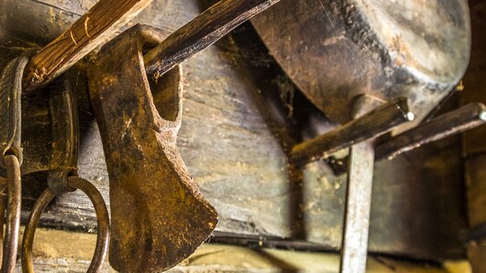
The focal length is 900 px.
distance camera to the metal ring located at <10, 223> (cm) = 54.6
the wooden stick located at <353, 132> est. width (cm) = 1.9
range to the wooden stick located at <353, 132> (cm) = 75.8
